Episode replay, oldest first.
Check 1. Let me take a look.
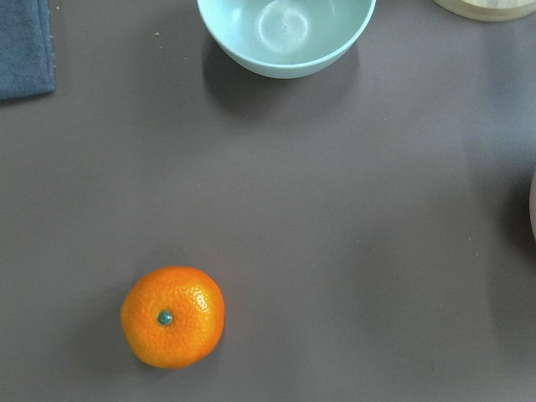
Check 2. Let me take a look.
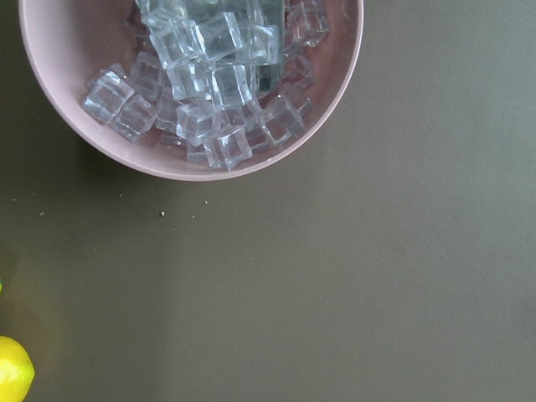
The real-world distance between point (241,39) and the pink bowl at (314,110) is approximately 6.4cm.
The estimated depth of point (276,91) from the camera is 26.9cm.
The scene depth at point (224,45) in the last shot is 23.3cm.
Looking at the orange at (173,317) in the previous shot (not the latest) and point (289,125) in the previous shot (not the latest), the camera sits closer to the orange at (173,317) in the previous shot (not the latest).
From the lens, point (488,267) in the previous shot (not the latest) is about 30.9cm away.
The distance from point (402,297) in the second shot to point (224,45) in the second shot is 25.7cm.
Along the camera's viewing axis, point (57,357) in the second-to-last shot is 30.8cm out.
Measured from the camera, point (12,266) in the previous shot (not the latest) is 32.1cm away.
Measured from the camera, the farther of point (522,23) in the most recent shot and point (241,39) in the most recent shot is point (522,23) in the most recent shot.
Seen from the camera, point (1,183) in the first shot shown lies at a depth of 33.3cm.
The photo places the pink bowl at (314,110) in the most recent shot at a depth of 25.4cm.
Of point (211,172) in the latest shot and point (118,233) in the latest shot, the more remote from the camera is point (118,233) in the latest shot.
